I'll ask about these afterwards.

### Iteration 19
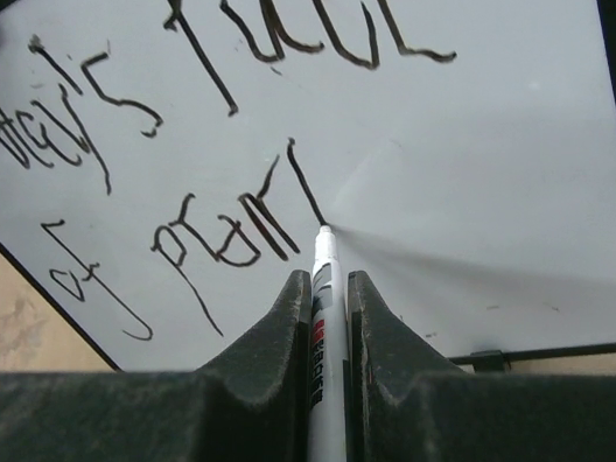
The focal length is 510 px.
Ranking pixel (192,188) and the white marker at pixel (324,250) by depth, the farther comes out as pixel (192,188).
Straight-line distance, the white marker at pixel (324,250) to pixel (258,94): 58 mm.

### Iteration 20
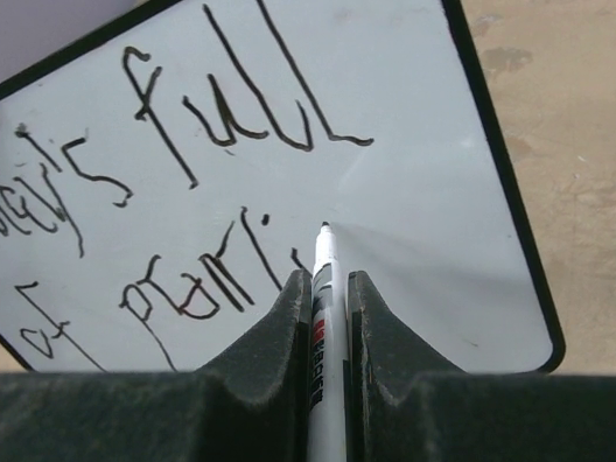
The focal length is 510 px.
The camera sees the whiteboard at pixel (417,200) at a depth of 193 mm.
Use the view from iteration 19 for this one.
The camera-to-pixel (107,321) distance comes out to 294 mm.

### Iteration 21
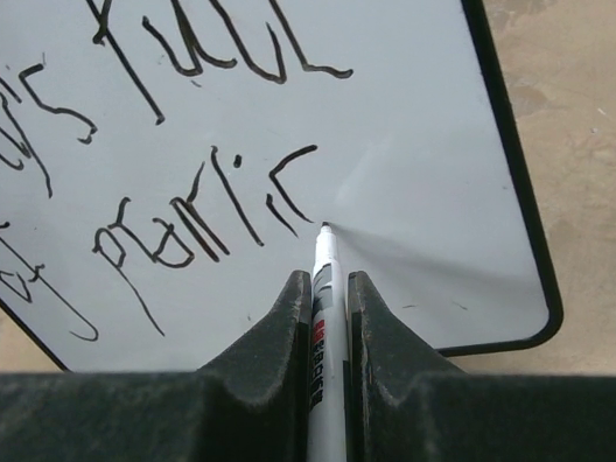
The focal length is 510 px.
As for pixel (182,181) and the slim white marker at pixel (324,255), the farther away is pixel (182,181).

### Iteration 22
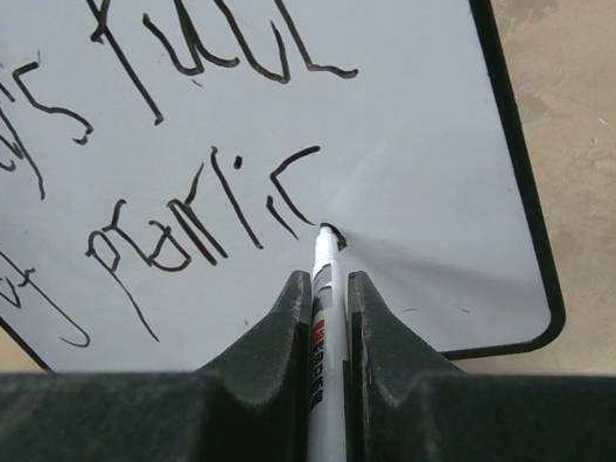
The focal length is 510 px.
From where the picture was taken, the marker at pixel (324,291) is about 140 mm away.

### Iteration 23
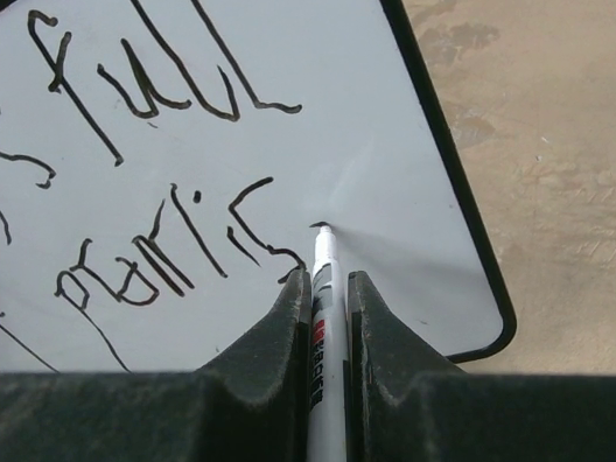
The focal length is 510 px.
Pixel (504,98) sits 314 mm from the camera.

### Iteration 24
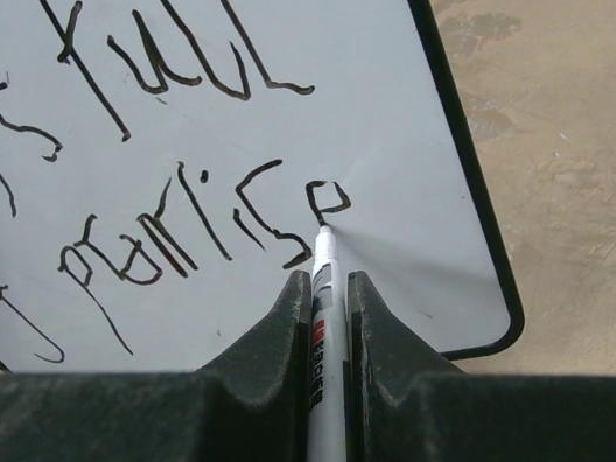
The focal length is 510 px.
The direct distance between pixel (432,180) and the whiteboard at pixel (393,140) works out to 20 mm.
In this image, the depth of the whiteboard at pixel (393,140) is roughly 174 mm.
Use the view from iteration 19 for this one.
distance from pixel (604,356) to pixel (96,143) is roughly 237 mm
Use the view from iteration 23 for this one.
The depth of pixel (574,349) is 229 mm.
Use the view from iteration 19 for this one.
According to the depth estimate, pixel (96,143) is 214 mm from the camera.
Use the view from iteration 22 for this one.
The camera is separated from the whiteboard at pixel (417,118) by 160 mm.
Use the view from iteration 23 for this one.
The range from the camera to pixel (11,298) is 265 mm.
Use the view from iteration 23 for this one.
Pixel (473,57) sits 342 mm from the camera.
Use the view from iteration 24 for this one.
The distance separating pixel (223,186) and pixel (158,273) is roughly 64 mm.
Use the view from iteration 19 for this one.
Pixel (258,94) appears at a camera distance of 176 mm.
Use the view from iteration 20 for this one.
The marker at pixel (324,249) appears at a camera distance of 178 mm.
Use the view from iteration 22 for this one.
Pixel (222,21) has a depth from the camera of 161 mm.
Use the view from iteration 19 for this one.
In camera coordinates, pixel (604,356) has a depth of 217 mm.
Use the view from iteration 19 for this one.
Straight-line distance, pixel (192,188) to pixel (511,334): 146 mm.
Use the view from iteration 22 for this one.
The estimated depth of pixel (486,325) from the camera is 201 mm.
